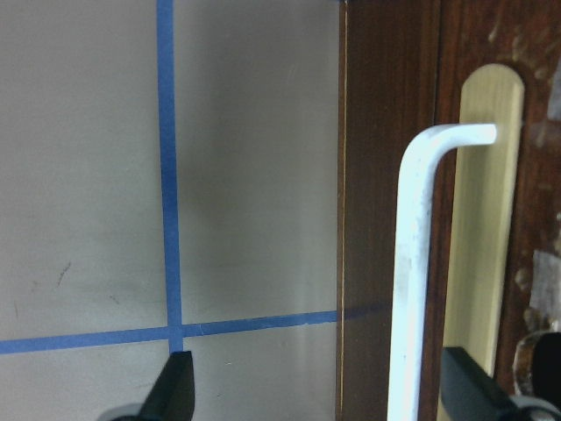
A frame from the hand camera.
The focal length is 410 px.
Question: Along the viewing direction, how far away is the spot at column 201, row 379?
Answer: Approx. 315 millimeters.

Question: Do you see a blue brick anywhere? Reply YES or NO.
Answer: NO.

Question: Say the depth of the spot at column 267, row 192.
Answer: Approx. 296 millimeters.

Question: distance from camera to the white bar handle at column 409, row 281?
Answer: Approx. 154 millimeters.

